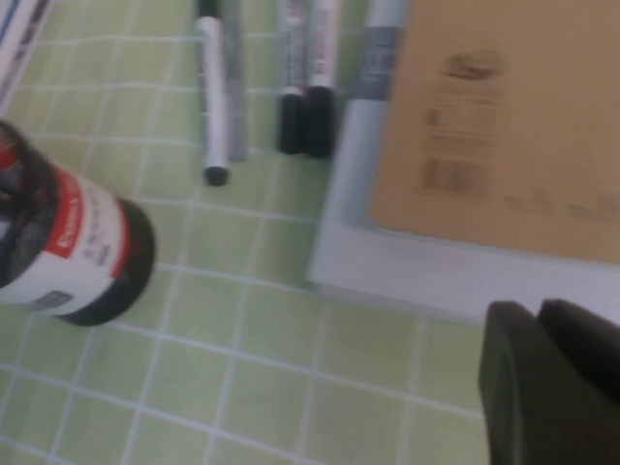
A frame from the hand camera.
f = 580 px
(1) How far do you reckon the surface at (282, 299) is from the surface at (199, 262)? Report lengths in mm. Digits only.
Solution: 59
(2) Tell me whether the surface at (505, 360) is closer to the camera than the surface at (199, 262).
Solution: Yes.
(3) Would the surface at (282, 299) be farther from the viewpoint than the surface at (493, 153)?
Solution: Yes.
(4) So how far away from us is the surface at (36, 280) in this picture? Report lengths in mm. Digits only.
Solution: 279
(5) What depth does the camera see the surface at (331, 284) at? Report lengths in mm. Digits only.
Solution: 277
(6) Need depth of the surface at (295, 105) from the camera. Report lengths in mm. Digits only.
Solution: 336
